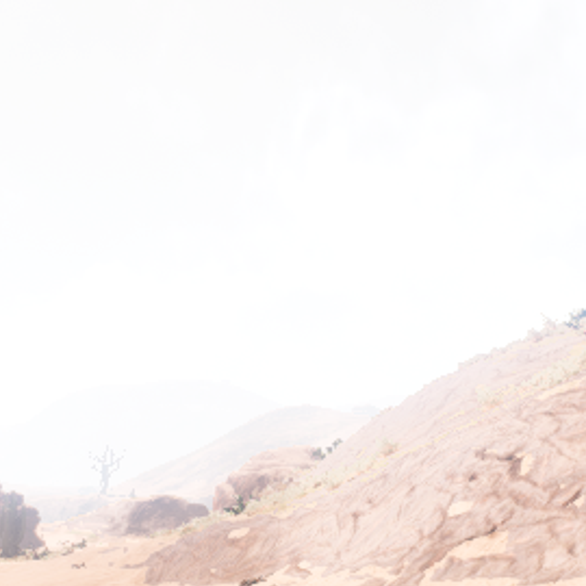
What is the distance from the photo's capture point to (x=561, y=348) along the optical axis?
14.7m

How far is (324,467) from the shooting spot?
16685 millimetres

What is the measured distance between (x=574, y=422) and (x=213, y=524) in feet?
25.8

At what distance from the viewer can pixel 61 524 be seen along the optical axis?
53.4 meters

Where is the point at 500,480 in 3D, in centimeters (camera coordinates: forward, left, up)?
(744, -232, -215)

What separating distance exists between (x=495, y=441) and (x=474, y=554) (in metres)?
2.45

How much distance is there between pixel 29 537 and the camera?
4737 centimetres

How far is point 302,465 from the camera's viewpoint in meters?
31.4

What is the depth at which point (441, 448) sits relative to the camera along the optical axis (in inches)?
379

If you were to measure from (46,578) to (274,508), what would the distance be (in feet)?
17.9

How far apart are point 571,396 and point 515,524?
2.83 m

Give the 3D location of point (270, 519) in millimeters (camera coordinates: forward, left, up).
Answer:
(12050, 389, -4175)

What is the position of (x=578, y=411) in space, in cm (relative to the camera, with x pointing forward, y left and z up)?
(809, -343, -148)

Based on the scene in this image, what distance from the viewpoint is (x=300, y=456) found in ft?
108

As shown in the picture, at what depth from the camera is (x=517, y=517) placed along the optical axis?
6.52 m

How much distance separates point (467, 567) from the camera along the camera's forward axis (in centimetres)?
607
